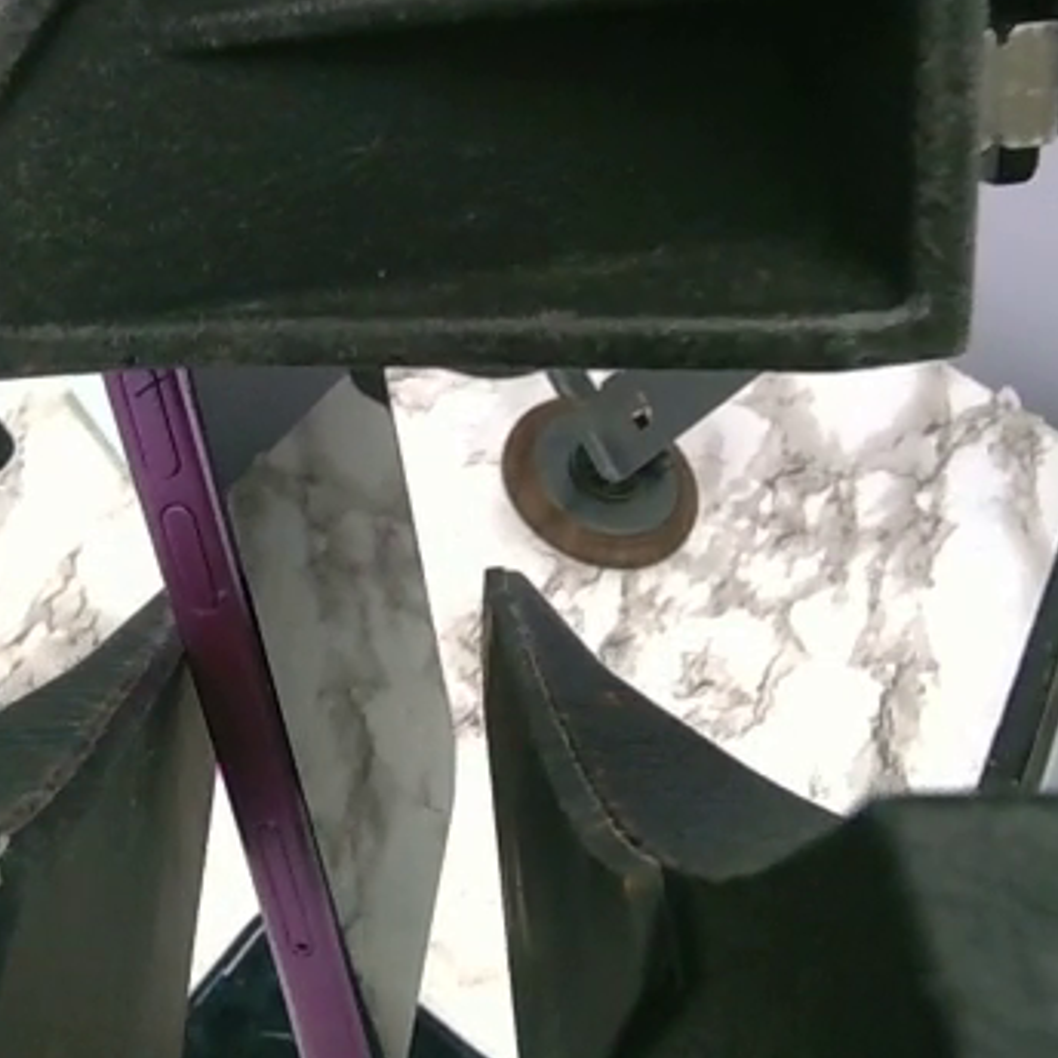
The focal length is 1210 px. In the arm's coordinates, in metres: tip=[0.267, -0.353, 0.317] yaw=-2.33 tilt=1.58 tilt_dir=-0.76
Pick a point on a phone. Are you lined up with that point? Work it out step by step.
Phone: pixel (266, 469)
Where the gripper would land, going straight down: (355, 598)
Gap right in the picture ≈ -0.014 m
Gap up in the picture ≈ -0.004 m
Picture right, in the arm's axes = (cos(yaw), sin(yaw)) = (cos(-2.33), sin(-2.33)) = (-0.688, -0.725)
Picture up, in the arm's axes = (-sin(yaw), cos(yaw)) = (0.725, -0.688)
Move = gap right × picture right + gap up × picture up = -0.014 × (-0.688, -0.725) + (-0.004) × (0.725, -0.688) = (0.007, 0.013) m
Goal = tip + move = (0.267, -0.353) + (0.007, 0.013) = (0.274, -0.340) m
Distance to move = √(0.007² + 0.013²) = 0.015 m
Lined up (within 0.02 m)? 0.015 < 0.02, so yes
